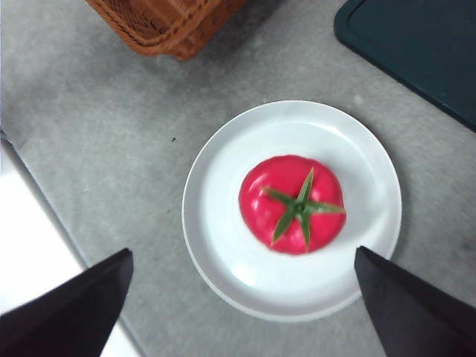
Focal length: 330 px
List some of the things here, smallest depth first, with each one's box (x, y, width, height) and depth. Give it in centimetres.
1. red tomato: [239, 155, 107, 99]; 23.6 cm
2. white plate: [182, 100, 220, 221]; 28.5 cm
3. dark green tray: [335, 0, 141, 130]; 29.6 cm
4. brown wicker basket: [86, 0, 160, 60]; 31.1 cm

